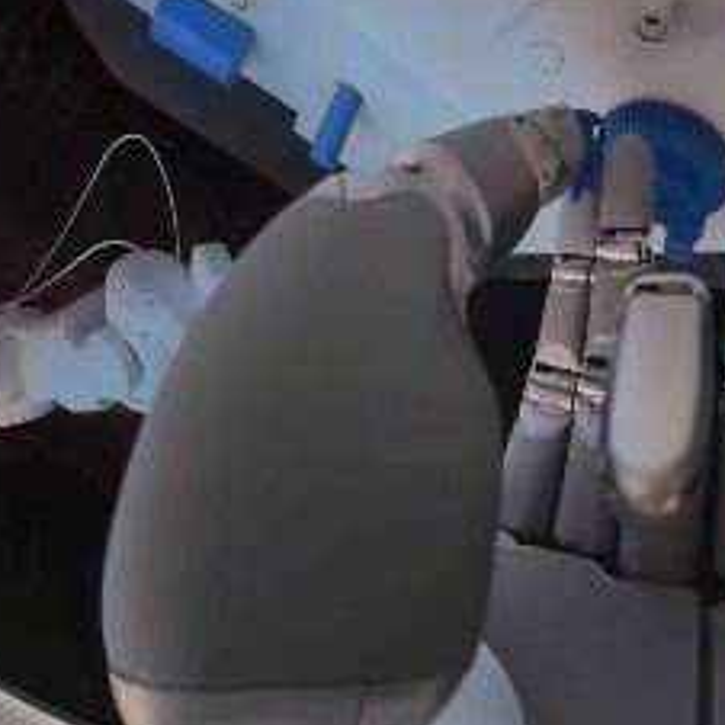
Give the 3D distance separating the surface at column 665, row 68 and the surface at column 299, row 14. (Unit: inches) 7.1 inches
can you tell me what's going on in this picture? a grey robot hand is reaching over a white surface toward a blue toothed gear, with a couple of blue cylinders nearby and another white robotic-looking part off to the left.
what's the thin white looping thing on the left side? a white cable or wire
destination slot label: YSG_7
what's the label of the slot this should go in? the slot label is YSG_7.
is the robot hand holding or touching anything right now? its fingertips look to be at the edge of the blue gear.
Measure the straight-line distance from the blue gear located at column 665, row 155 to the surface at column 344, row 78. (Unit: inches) 7.2 inches
